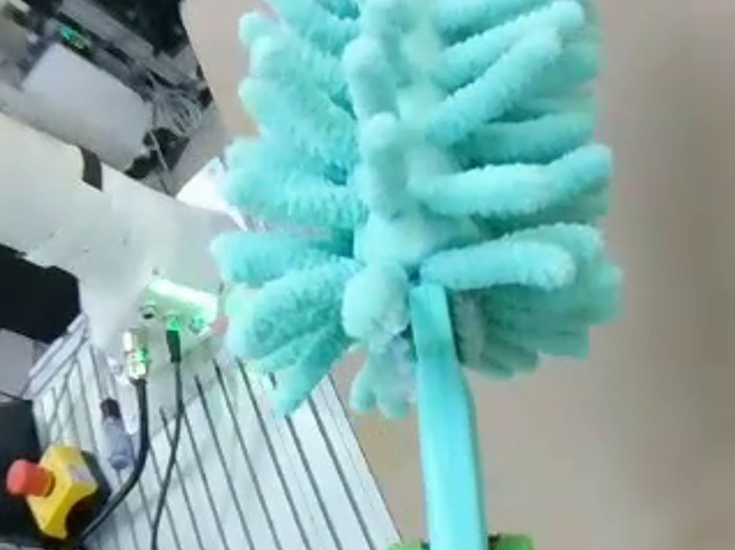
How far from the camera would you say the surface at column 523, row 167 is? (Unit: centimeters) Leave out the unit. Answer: 13.9
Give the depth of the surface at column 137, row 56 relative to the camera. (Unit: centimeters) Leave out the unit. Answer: 194.4
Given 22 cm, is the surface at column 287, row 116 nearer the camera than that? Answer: yes
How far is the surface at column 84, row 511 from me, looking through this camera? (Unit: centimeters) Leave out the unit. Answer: 82.0
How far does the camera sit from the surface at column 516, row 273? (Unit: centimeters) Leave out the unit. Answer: 13.5
